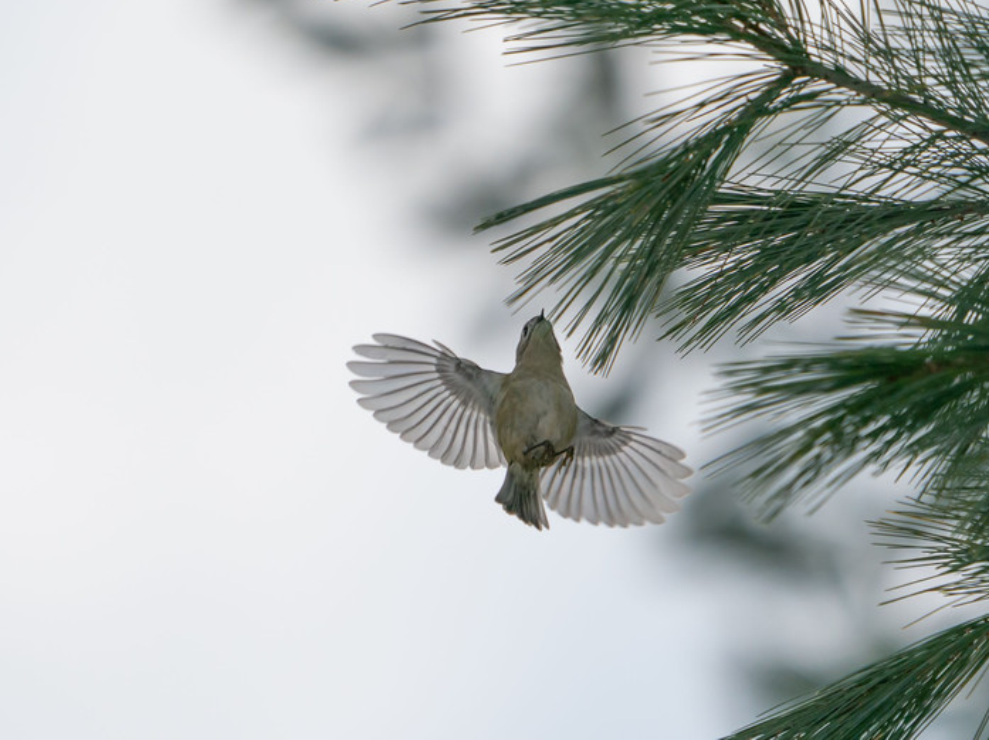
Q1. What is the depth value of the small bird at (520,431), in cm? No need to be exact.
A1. Roughly 86cm from the viewpoint.

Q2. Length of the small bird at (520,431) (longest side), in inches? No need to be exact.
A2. Maybe 6in.

